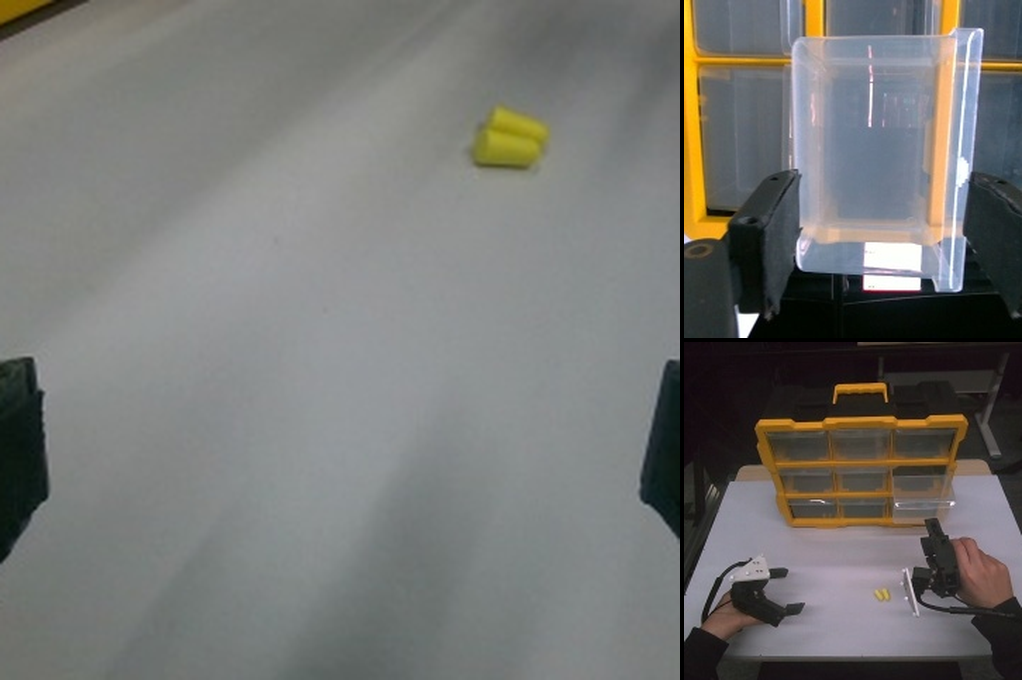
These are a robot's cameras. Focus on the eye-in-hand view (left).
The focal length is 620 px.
Prompt: What's the depth of the earplugs at x=514, y=137 in this frame? Answer in mm.
Response: 229

Prompt: Could you tell me the width of the earplugs at x=514, y=137? Answer in mm.
Response: 26

